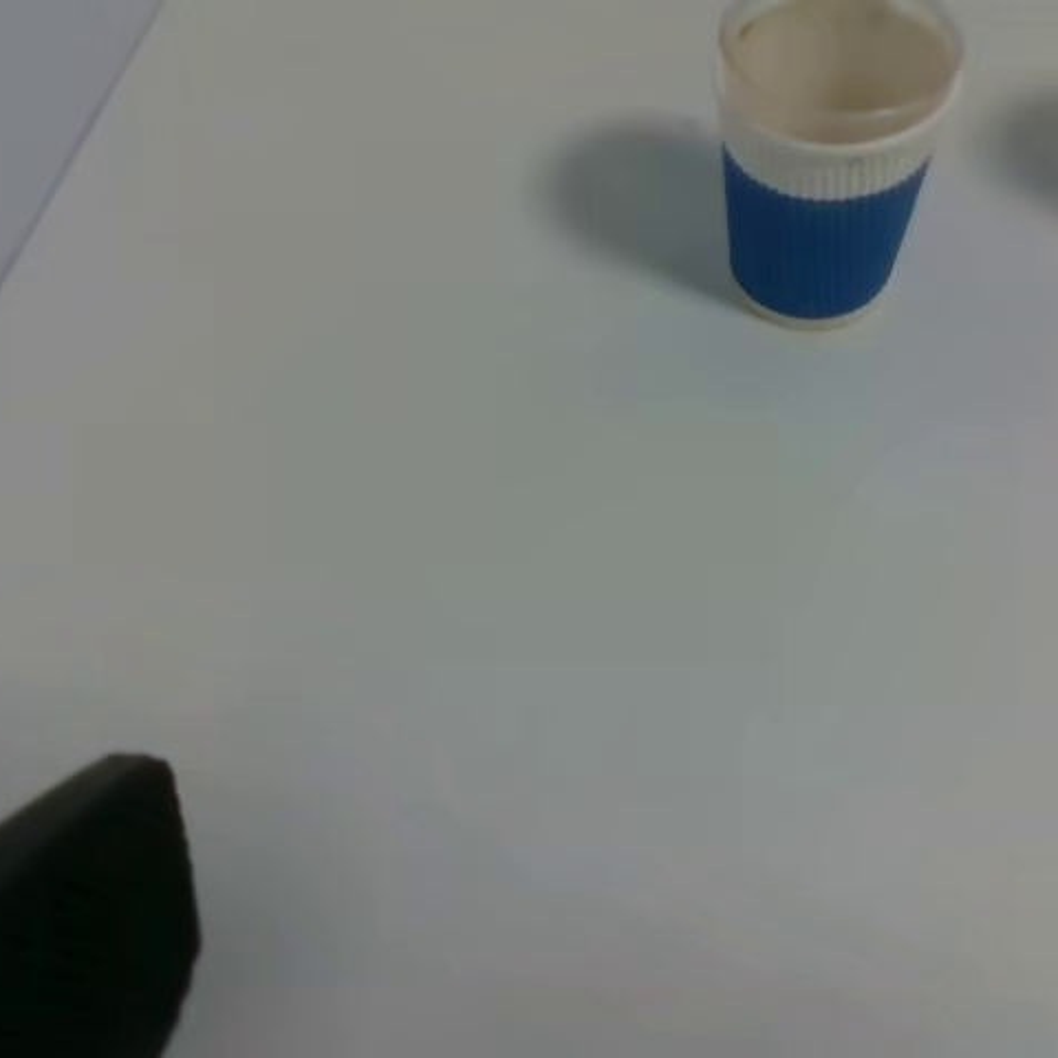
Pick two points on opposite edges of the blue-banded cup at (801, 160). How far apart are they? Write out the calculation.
Physical span ≈ 6.6 cm
Endpoints: (724, 160), (931, 160)
Apparent span = 931 - 724 = 207 px
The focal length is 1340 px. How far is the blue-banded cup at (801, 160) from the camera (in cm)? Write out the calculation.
Distance = focal length × physical span / apparent span = 1340 × 6.6 / 207 = 42.7 cm
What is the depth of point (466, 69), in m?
0.593
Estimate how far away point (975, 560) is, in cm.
41.7
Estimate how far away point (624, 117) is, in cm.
56.8
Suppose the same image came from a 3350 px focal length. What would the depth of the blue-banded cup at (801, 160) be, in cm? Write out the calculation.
Distance = focal length × physical span / apparent span = 3350 × 6.6 / 207 = 106.8 cm
